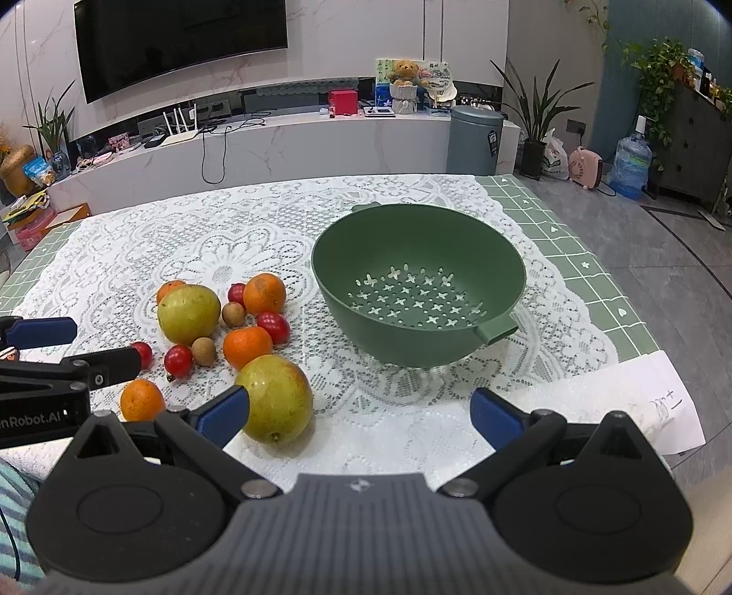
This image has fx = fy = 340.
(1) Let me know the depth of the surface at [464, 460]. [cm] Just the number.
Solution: 24.5
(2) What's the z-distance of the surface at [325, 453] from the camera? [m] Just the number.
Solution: 0.254
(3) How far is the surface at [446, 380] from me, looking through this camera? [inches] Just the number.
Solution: 11.9
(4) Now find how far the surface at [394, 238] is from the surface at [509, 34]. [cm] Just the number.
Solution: 191.8
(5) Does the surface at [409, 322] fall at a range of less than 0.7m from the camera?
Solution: Yes
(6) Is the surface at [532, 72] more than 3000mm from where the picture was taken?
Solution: No
